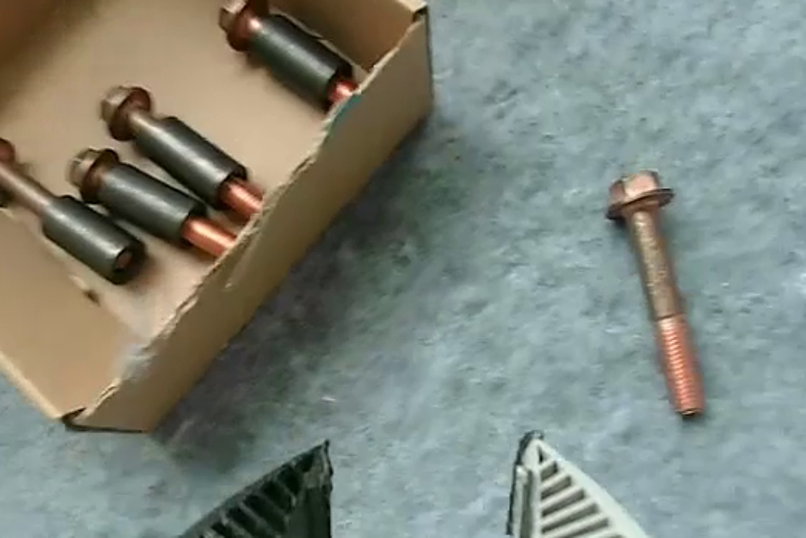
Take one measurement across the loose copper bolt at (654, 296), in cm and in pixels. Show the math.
Physical span ≈ 7.0 cm
Edge pixels: (635, 173), (671, 401)
Apparent span = √((671 − 635)² + (401 − 173)²) = 231 px
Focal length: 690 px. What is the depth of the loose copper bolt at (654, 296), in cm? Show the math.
Distance = focal length × physical span ÷ apparent span = 690 × 7.0 ÷ 231 = 20.9 cm
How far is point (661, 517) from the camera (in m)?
0.210
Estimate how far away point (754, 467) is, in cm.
20.8
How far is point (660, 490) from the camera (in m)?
0.211
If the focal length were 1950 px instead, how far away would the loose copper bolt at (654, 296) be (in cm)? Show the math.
Distance = focal length × physical span ÷ apparent span = 1950 × 7.0 ÷ 231 = 59.1 cm
